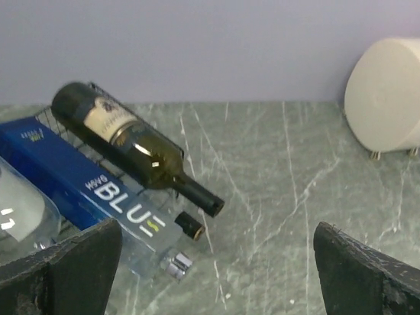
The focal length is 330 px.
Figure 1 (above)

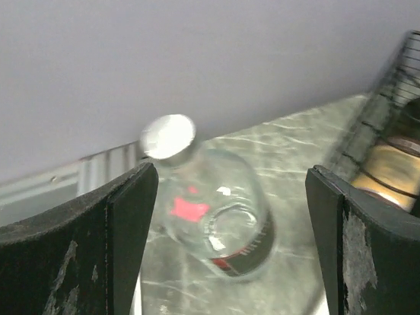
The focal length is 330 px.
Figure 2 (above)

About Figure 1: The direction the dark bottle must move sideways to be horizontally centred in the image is right.
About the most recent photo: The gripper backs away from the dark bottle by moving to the left.
